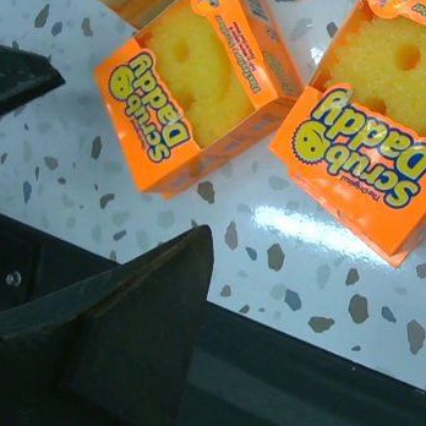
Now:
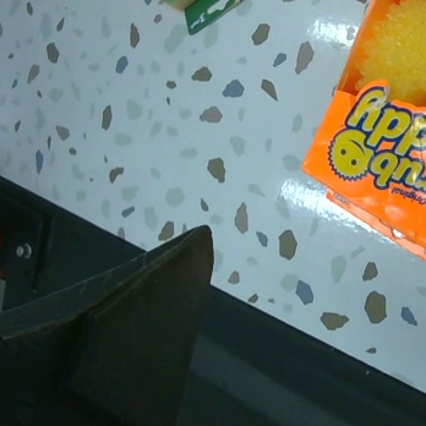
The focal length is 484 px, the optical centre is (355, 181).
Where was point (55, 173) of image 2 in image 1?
[44, 202]
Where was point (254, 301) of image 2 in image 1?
[245, 312]
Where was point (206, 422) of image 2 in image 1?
out of view
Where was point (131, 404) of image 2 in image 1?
on the gripper
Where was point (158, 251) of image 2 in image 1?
on the gripper
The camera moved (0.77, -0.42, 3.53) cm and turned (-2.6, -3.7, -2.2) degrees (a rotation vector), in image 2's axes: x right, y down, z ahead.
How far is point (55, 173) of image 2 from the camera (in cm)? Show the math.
In image 1: (44, 202)
Lens distortion: small
Corrected for the turn = (44, 202) rotated by (2.6, 3.7, 2.2) degrees = (86, 169)
Parallax in x = 86 - 55 = 31 px
Pixels from centre = 86 - 355 = -269 px
Depth = (focal length · move right - pixels from centre · move ahead) / parallax = (484 · 0.77 - (-269) · 3.53) / 31 = (372.68 - (-949.57)) / 31 = 1322.25 / 31 = 42.7 cm
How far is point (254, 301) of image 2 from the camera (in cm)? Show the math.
In image 1: (245, 312)
Lens distortion: small
Corrected for the turn = (245, 312) rotated by (2.6, 3.7, 2.2) degrees = (274, 284)
Parallax in x = 274 - 254 = 20 px
Pixels from centre = 274 - 355 = -81 px
Depth = (focal length · move right - pixels from centre · move ahead) / parallax = (484 · 0.77 - (-81) · 3.53) / 20 = (372.68 - (-285.93)) / 20 = 658.61 / 20 = 32.9 cm
